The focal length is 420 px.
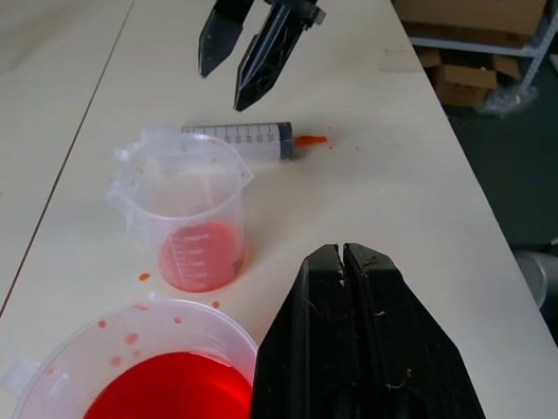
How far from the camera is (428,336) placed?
64mm

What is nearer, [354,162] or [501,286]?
[501,286]

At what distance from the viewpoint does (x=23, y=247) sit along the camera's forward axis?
323mm

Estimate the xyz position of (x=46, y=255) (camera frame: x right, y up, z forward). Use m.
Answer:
(-0.175, -0.035, 0.320)

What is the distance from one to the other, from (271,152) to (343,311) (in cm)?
32.1

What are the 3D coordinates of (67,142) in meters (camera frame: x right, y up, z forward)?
(-0.201, 0.063, 0.406)

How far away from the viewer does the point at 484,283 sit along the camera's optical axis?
12.27 inches

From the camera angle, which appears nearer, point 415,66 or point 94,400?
point 94,400

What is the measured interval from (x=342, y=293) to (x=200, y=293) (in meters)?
0.245

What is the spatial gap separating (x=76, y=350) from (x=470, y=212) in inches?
12.50

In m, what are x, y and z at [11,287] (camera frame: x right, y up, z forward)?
(-0.190, -0.056, 0.300)

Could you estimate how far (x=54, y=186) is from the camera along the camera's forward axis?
369 millimetres

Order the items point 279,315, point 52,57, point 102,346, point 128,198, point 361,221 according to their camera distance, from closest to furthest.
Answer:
point 279,315, point 102,346, point 128,198, point 361,221, point 52,57

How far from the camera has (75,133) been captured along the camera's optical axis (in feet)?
1.368

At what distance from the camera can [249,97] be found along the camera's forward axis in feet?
1.003

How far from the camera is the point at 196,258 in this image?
27.5cm

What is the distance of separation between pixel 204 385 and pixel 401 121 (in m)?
0.338

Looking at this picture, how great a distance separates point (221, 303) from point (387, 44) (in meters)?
0.433

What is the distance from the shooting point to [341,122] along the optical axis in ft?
1.433

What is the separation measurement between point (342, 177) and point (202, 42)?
16.3 cm

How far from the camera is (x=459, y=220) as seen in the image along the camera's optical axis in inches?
13.94

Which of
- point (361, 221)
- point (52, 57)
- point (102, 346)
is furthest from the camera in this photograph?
point (52, 57)

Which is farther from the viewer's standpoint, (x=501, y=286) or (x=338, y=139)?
(x=338, y=139)
